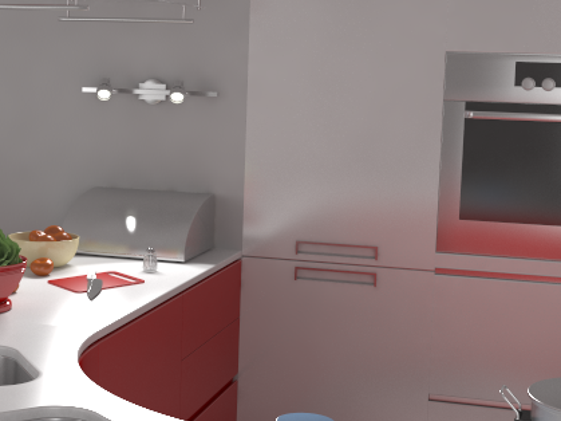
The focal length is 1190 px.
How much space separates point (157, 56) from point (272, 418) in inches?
47.4

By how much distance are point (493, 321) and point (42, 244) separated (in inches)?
53.3

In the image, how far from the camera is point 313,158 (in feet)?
12.0

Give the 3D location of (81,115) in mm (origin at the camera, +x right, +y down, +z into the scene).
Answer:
(-649, -307, 3820)

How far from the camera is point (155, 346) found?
298 centimetres

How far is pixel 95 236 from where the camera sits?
11.6 feet

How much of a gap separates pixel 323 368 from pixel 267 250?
1.33 feet

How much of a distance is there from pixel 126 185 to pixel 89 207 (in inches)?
8.8

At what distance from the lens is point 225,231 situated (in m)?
3.75

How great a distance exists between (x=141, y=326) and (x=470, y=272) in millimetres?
1177

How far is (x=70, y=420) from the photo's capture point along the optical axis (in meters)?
2.02

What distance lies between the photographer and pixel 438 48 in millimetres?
3538

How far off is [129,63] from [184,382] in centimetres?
110

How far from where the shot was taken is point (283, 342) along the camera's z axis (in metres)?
3.75

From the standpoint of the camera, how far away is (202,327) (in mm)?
3372

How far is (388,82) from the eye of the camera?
141 inches

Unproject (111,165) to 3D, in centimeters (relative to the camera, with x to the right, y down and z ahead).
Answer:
(-55, -15, 382)

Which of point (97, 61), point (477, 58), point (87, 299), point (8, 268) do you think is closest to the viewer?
point (8, 268)

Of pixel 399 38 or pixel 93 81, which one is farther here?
pixel 93 81

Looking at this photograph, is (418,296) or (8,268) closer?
(8,268)

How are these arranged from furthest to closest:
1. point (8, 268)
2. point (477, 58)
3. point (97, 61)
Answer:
1. point (97, 61)
2. point (477, 58)
3. point (8, 268)

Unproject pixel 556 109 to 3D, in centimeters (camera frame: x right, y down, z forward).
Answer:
(79, -29, 348)

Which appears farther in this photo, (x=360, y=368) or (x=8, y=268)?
(x=360, y=368)
